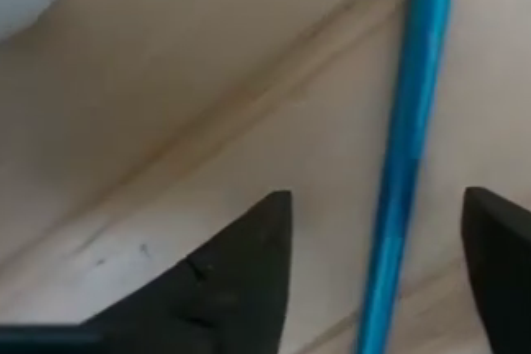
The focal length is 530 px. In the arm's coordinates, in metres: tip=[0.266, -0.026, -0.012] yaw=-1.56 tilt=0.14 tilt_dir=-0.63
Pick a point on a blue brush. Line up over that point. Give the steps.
Blue brush: at (417, 99)
Going straight down, the gripper lands at: (379, 210)
Gap right in the image ≈ 0.007 m
Gap up in the image ≈ 0.024 m
Image right, in the arm's axes = (cos(yaw), sin(yaw)) = (cos(-1.56), sin(-1.56)) = (0.011, -1.000)
Image up, in the arm's axes = (-sin(yaw), cos(yaw)) = (1.000, 0.011)
Move = gap right × image right + gap up × image up = 0.007 × (0.011, -1.000) + 0.024 × (1.000, 0.011) = (0.024, -0.007) m
New position = tip + move = (0.266, -0.026) + (0.024, -0.007) = (0.290, -0.033) m
Length of the move = √(0.024² + (-0.007)²) = 0.025 m
Already lined up (within 0.02 m)? 0.025 ≥ 0.02, so no
